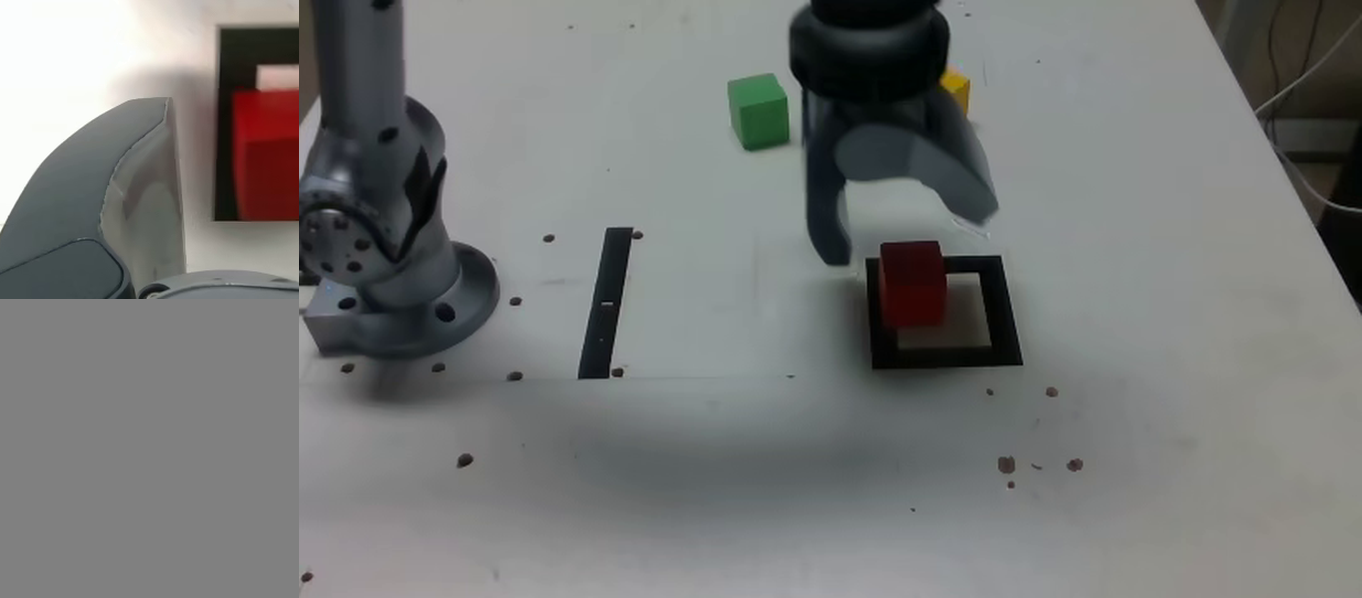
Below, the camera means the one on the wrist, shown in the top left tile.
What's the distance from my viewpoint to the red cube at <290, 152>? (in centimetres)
That's 16.0 centimetres.

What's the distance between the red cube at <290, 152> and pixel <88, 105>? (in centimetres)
Estimated: 9.1 centimetres.

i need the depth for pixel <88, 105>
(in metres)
Close to 0.197 metres.

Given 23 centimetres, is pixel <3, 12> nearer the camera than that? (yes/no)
Yes.

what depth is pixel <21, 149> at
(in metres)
I'd say 0.213 metres.

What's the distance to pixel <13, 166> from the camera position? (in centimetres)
Pixel <13, 166> sits about 22.0 centimetres away.

